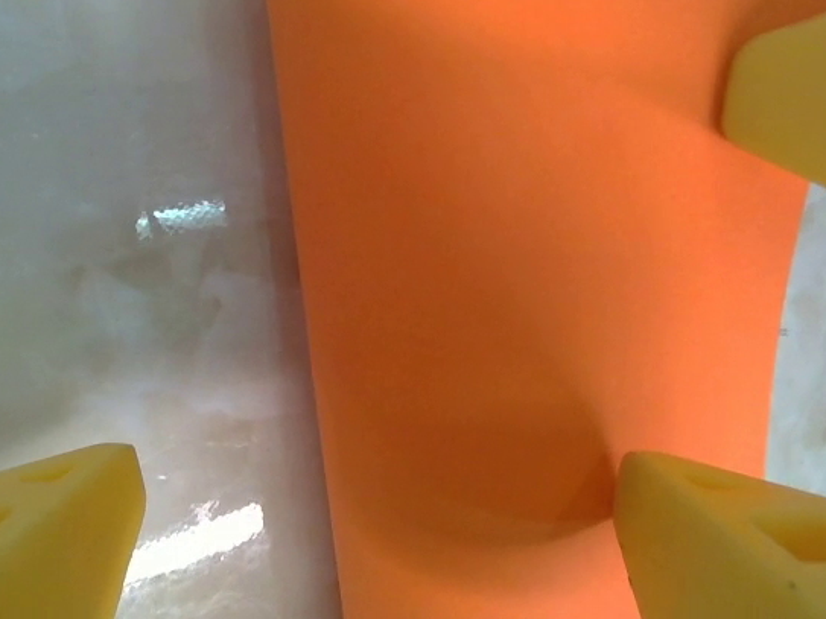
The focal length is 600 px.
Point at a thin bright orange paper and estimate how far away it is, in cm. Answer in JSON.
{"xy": [545, 260], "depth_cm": 8.9}
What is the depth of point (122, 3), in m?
0.103
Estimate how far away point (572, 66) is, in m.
0.084
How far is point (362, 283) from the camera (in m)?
0.089
